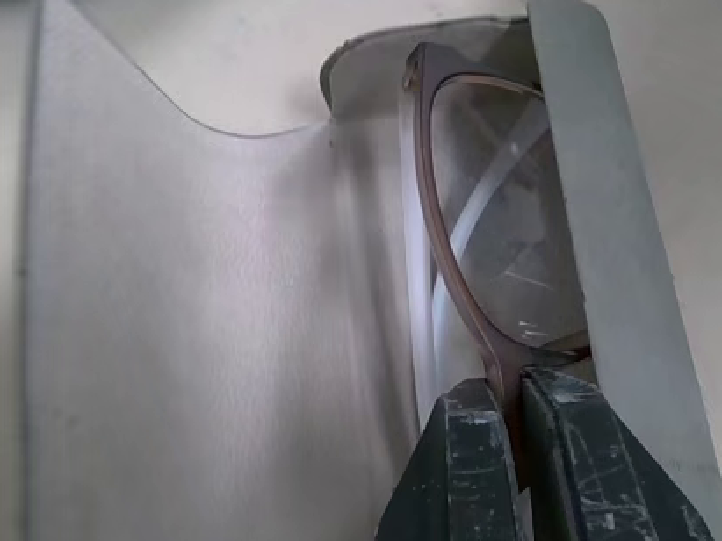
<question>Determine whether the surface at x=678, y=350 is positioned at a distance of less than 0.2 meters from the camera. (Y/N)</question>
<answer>Y.</answer>
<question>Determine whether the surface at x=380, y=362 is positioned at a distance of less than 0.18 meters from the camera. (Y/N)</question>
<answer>Y.</answer>
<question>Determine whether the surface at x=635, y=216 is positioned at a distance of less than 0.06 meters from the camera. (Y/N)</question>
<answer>N.</answer>
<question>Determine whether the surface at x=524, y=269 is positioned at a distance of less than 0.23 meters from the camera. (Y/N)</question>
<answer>Y.</answer>
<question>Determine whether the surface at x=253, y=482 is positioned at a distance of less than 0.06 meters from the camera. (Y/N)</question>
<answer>N.</answer>
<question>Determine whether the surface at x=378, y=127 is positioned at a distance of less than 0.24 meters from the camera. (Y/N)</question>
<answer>Y.</answer>
